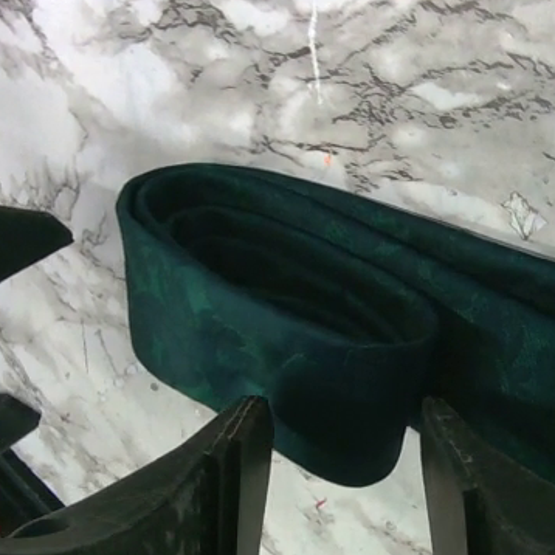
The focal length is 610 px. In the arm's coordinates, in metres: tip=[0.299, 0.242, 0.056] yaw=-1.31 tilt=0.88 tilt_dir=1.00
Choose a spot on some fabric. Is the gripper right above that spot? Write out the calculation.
Fabric: at (327, 303)
Spot straight below the gripper: (342, 411)
Gap right in the image ≈ -0.026 m
Gap up in the image ≈ 0.019 m
Image right, in the arm's axes = (cos(yaw), sin(yaw)) = (cos(-1.31), sin(-1.31)) = (0.258, -0.966)
Image up, in the arm's axes = (-sin(yaw), cos(yaw)) = (0.966, 0.258)
Move = gap right * image right + gap up * image up = -0.026 * (0.258, -0.966) + 0.019 * (0.966, 0.258) = (0.012, 0.030) m
New position = tip + move = (0.299, 0.242) + (0.012, 0.030) = (0.311, 0.272) m
Length of the move = sqrt(0.012^2 + 0.030^2) = 0.032 m
Lined up (within 0.02 m)? 0.032 >= 0.02, so no
